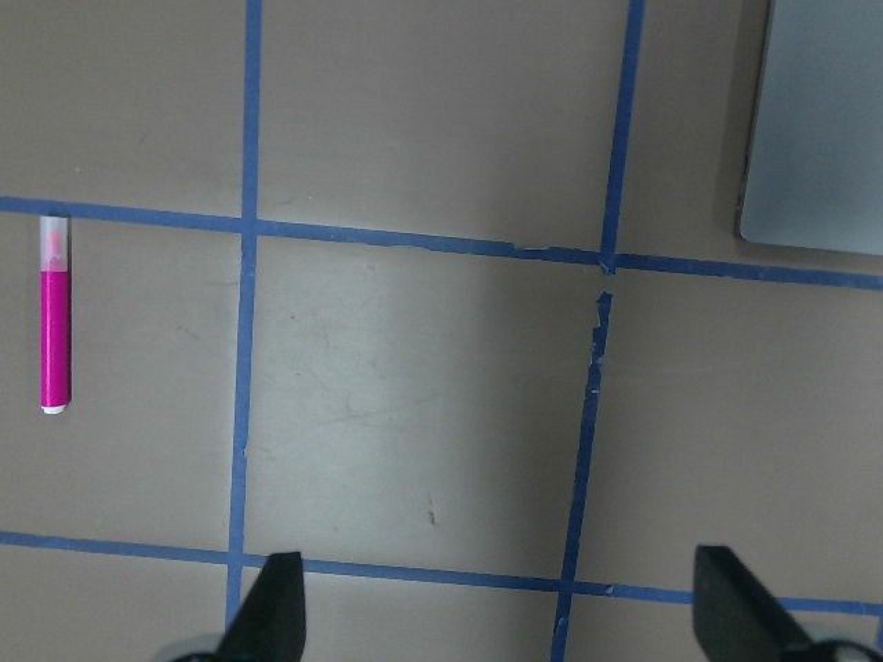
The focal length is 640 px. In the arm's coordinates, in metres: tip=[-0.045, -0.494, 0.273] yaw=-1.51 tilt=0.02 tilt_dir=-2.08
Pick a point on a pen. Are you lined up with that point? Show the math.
Pen: pixel (53, 228)
Going straight down, the gripper lands at: (460, 366)
Gap right in the image ~ -0.266 m
Gap up in the image ~ 0.100 m
Image right, in the arm's axes = (cos(yaw), sin(yaw)) = (cos(-1.51), sin(-1.51)) = (0.061, -0.998)
Image up, in the arm's axes = (-sin(yaw), cos(yaw)) = (0.998, 0.061)
Move = gap right * image right + gap up * image up = -0.266 * (0.061, -0.998) + 0.100 * (0.998, 0.061) = (0.084, 0.272) m
Target = tip + move = (-0.045, -0.494) + (0.084, 0.272) = (0.039, -0.222) m
Distance to move = sqrt(0.084**2 + 0.272**2) = 0.285 m
Lined up (within 0.02 m)? 0.285 >= 0.02, so no
